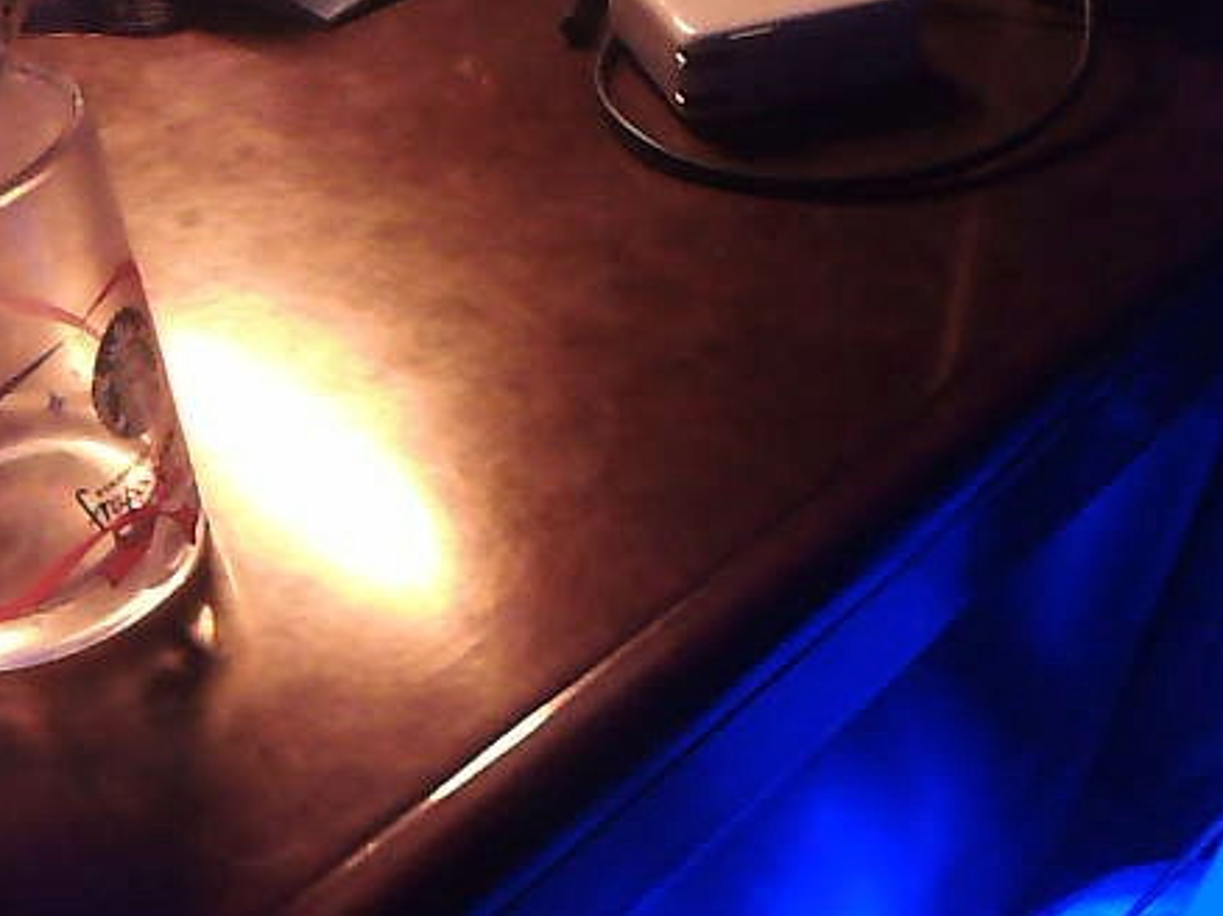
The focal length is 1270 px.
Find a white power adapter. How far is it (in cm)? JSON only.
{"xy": [738, 32], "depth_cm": 37.9}
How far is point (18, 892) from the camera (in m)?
0.214
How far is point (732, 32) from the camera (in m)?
0.379
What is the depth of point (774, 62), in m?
0.386
